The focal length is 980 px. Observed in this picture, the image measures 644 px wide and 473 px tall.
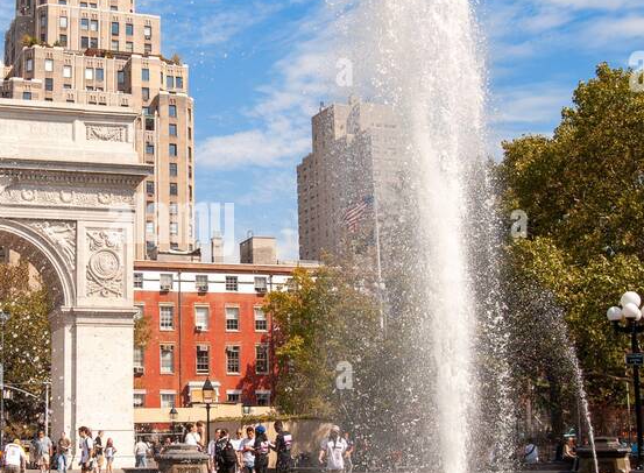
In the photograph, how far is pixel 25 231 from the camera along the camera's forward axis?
97.5 feet

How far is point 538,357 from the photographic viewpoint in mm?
34849

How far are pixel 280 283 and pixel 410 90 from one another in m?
47.3

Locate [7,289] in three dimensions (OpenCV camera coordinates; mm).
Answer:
(-16781, 2809, 50637)

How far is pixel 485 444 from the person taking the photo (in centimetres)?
3233

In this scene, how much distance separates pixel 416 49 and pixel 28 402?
4015 centimetres

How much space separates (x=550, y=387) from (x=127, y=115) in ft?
60.9

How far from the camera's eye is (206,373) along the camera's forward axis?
190 ft

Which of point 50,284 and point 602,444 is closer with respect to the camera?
point 602,444

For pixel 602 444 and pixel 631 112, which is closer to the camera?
pixel 602 444

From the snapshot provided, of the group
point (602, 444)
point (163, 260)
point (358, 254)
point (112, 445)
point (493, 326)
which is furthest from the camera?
point (163, 260)

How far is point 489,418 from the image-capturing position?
43.3 meters

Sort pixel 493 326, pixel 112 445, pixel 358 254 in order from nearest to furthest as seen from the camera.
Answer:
pixel 112 445
pixel 493 326
pixel 358 254

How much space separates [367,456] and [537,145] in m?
13.4

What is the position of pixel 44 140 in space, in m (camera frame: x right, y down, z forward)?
(-8.93, -3.13, 30.90)

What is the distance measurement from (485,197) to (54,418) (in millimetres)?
19240

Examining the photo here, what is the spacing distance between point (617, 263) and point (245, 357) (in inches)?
1259

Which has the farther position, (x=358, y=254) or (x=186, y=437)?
(x=358, y=254)

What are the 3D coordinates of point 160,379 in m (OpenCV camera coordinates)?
(-9.51, 8.40, 56.74)

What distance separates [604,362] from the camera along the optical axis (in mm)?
35254

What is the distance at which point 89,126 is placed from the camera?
31.7 metres

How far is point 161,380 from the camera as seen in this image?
56748mm

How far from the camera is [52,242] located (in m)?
30.1
